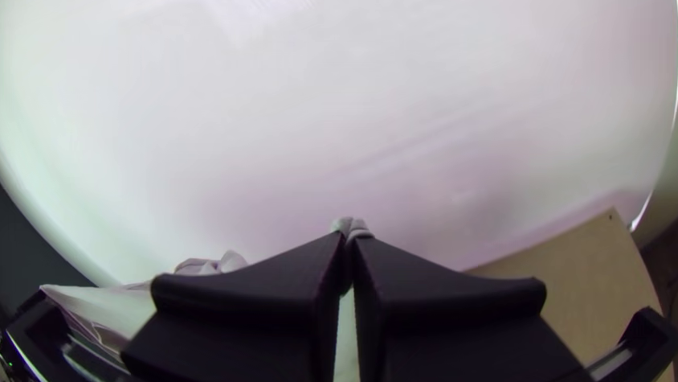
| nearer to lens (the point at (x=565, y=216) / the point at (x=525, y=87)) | point at (x=525, y=87) |
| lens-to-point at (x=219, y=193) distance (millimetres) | 406 |
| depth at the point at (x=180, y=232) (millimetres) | 496 |
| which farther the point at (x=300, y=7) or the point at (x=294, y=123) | point at (x=294, y=123) |
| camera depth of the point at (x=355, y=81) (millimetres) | 272 |
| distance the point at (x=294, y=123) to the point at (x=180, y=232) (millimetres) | 368 |
